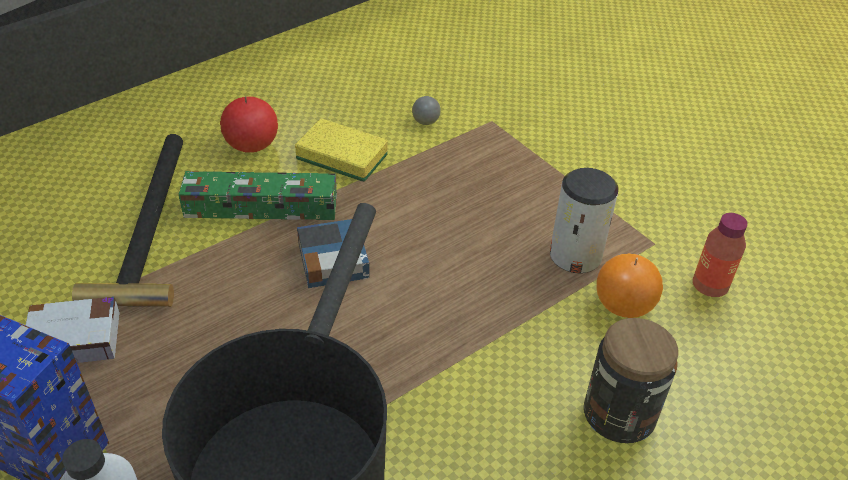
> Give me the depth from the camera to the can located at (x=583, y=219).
around 1005 mm
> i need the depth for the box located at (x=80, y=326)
around 950 mm
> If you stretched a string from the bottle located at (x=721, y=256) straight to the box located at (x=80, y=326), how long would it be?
around 733 mm
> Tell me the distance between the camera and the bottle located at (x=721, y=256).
around 1005 mm
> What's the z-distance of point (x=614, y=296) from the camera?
around 984 mm
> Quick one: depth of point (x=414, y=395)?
around 933 mm
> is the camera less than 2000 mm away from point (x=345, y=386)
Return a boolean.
true
